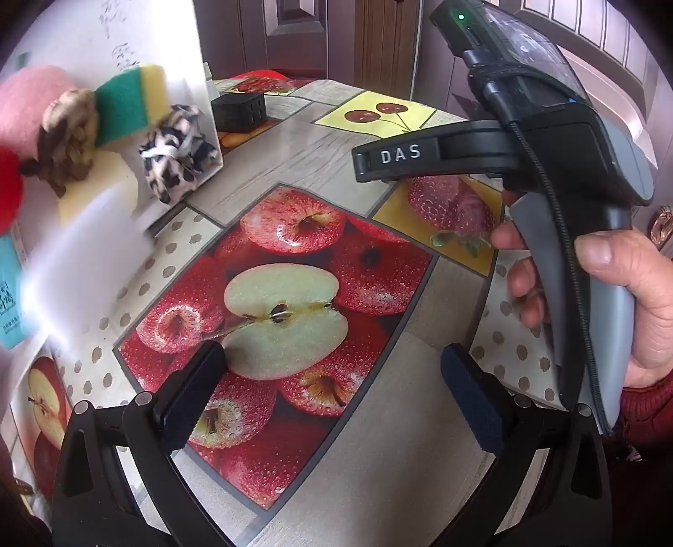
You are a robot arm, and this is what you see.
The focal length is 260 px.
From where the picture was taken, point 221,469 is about 8 centimeters away.
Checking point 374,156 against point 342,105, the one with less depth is point 374,156.
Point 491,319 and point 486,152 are 9 centimeters apart.
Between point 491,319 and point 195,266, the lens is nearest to point 491,319.
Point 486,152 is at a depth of 8 centimeters.
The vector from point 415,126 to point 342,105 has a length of 9 centimeters.
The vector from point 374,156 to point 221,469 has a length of 16 centimeters.
